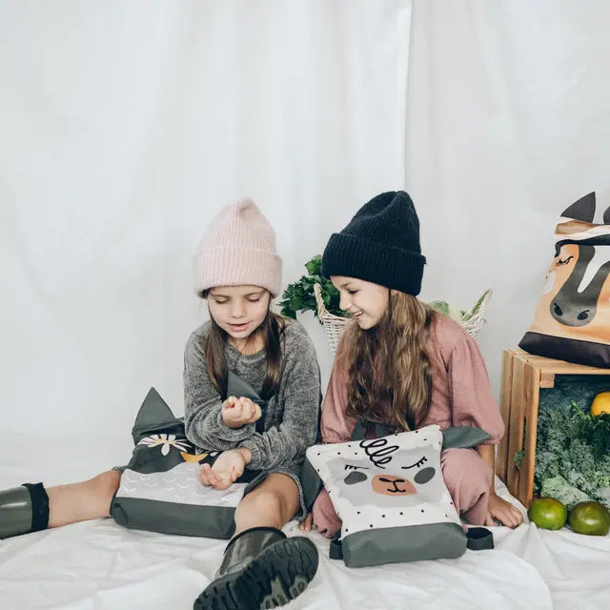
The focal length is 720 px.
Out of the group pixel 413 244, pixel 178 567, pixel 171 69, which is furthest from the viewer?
pixel 171 69

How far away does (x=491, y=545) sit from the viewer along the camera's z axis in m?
1.34

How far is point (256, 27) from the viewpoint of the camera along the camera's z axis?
6.95 ft

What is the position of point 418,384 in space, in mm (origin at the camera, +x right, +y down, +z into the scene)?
(243, 170, 1533)

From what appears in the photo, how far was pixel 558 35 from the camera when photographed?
2.05 metres

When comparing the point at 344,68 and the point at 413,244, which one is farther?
the point at 344,68

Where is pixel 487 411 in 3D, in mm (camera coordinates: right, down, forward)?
(386, 225, 1519)

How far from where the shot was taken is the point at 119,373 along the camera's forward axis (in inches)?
86.6

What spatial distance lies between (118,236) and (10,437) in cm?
66

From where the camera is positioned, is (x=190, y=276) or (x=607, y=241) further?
(x=190, y=276)

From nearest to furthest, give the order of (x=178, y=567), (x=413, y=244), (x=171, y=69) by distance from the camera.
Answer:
1. (x=178, y=567)
2. (x=413, y=244)
3. (x=171, y=69)

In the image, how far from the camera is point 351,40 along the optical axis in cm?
212

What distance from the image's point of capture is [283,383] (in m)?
1.63

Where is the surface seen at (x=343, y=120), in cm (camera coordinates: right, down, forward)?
(12, -55, 216)

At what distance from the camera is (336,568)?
4.16 feet

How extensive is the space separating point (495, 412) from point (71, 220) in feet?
4.35

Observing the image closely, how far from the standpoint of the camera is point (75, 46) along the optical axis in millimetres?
2066

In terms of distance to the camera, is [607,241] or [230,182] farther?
[230,182]

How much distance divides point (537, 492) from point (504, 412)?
26cm

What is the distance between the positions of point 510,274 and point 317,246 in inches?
23.3

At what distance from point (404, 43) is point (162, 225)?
0.90 m

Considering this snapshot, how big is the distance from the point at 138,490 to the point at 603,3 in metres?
1.80

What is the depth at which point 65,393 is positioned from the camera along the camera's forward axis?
2168 mm
